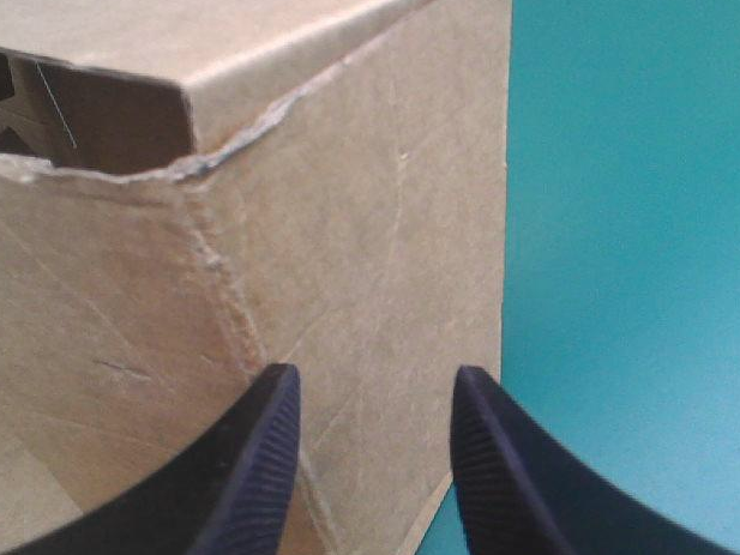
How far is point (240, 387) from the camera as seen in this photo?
120mm

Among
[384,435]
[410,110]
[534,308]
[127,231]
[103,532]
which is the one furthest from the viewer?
[534,308]

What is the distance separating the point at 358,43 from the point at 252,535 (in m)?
0.087

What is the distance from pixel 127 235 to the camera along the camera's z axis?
0.335ft

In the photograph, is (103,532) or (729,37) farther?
(729,37)

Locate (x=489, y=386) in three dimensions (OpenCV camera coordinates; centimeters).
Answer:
(2.2, 2.0, 10.9)

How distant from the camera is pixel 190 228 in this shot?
9.5 cm

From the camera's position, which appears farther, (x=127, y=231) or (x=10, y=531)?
(x=10, y=531)

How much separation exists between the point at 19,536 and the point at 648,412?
0.920 ft

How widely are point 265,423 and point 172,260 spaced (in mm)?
32

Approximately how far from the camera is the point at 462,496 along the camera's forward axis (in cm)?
11.2

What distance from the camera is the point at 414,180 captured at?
0.472ft

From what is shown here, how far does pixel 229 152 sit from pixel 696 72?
0.333 m

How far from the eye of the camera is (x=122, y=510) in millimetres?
71

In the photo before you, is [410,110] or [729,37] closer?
[410,110]

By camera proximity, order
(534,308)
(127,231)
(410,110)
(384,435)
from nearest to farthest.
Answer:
1. (127,231)
2. (410,110)
3. (384,435)
4. (534,308)

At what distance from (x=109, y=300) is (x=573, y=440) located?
0.623 ft

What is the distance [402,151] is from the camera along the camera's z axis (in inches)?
5.33

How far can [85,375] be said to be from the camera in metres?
0.150

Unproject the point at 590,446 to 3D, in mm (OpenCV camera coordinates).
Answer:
(87, 66, 238)

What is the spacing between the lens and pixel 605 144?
323 mm

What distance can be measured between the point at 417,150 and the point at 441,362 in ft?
0.264

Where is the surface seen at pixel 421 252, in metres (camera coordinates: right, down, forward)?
(0.014, -0.007, 0.159)
